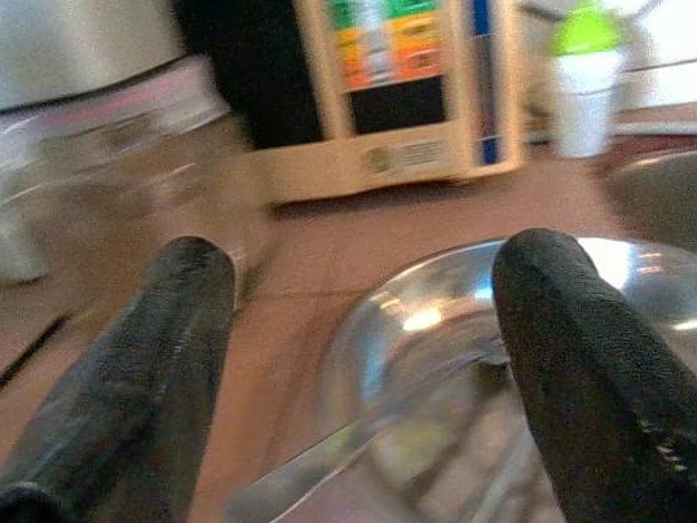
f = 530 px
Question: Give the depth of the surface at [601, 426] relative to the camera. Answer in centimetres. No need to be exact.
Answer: Approximately 7 cm

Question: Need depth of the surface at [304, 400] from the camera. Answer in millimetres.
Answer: Approximately 247 mm

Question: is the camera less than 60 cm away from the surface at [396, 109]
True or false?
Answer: True

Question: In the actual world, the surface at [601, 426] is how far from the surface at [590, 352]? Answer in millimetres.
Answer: Approximately 9 mm

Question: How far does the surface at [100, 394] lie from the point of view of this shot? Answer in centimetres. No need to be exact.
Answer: Approximately 6 cm

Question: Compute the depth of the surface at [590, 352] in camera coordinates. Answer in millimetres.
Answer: Approximately 70 mm

